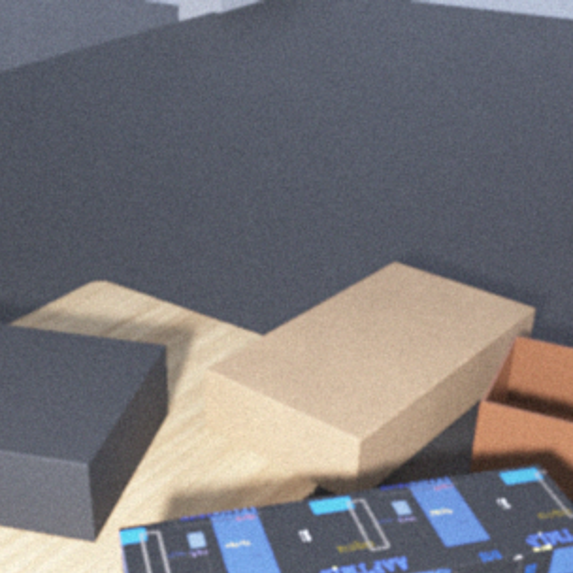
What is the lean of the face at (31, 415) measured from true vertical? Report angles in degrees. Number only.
90
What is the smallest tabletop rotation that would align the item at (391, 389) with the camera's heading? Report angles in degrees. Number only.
38
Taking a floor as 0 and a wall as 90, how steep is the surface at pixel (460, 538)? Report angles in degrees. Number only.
0
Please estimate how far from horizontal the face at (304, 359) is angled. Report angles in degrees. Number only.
0
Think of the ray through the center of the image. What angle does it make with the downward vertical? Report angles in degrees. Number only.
64
